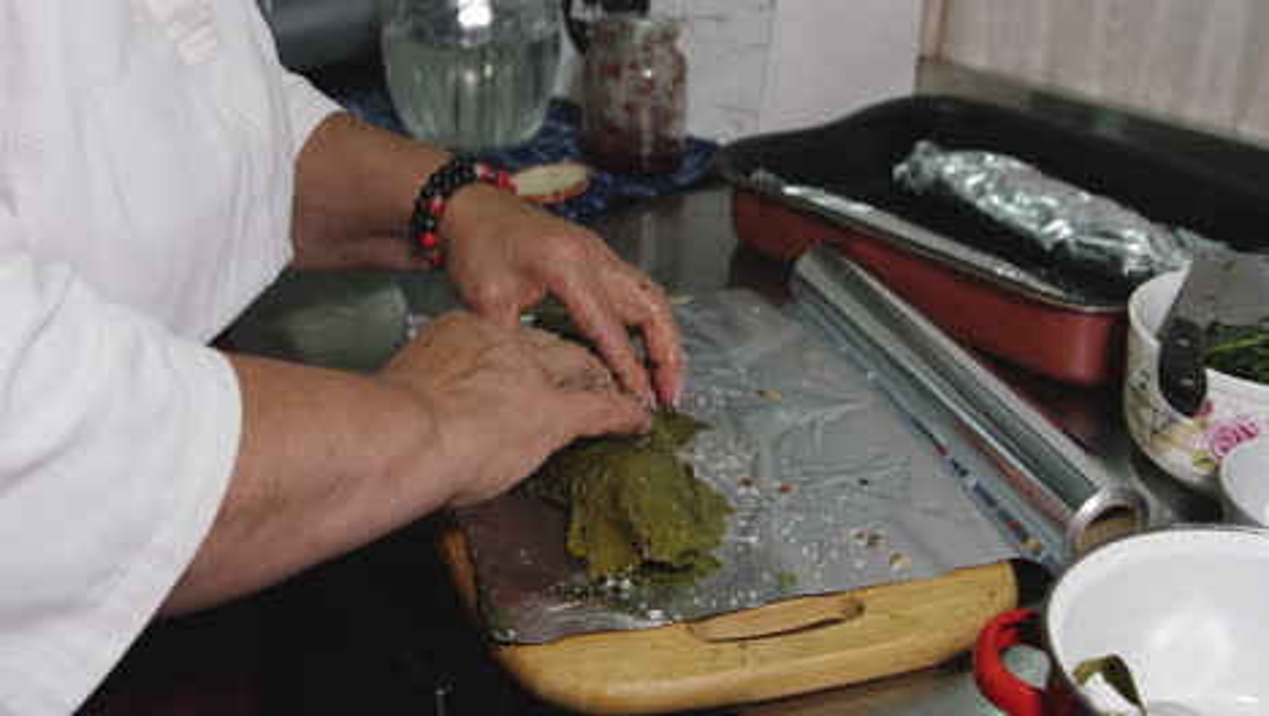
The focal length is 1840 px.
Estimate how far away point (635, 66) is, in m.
1.30
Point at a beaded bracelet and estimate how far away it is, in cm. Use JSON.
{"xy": [443, 193], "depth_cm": 101.9}
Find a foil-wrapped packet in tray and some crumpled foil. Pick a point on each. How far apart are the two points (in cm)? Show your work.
Foil-wrapped packet in tray: pixel (1050, 212), depth ≈ 111.8 cm
Crumpled foil: pixel (779, 492), depth ≈ 93.4 cm
Offset in the image plane ≈ 23.8 cm
Depth offset = 111.8 − 93.4 = 18.4 cm
Straight-line distance = √(offset in the image plane² + depth offset²) = √(23.8² + 18.4²) = 30.1 cm
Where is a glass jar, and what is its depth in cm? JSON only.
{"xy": [635, 96], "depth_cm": 130.9}
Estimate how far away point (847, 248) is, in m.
1.10
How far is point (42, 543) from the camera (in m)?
0.74
